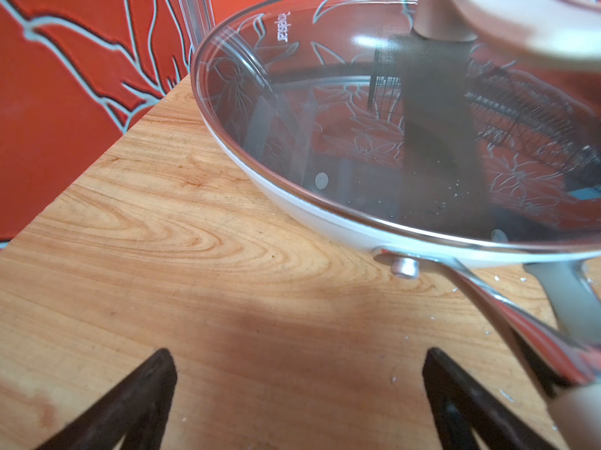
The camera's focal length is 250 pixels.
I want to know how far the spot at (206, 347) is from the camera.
15.3 cm from the camera.

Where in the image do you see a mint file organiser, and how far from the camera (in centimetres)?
There isn't a mint file organiser in this view.

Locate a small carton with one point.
I'd need a view that shows the small carton, and this one doesn't.

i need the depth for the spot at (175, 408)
Roughly 13.6 cm.

